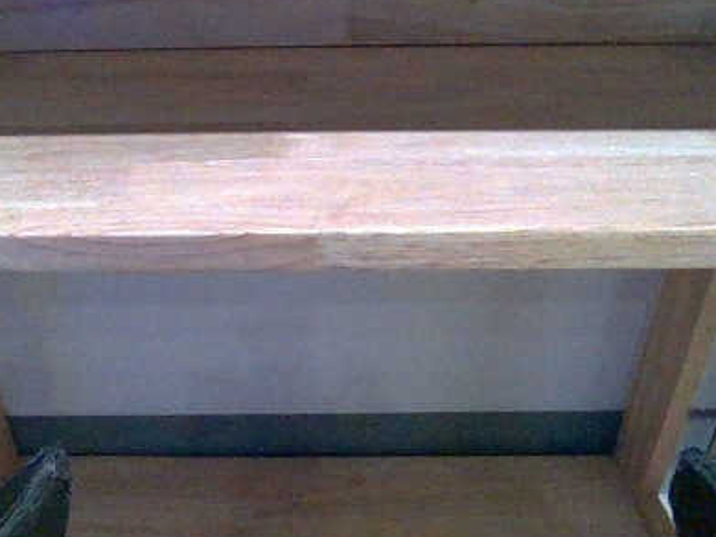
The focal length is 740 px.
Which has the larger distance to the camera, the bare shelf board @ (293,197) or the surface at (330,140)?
surface at (330,140)
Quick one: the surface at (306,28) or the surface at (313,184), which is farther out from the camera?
surface at (306,28)
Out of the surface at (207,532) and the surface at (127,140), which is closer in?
surface at (127,140)
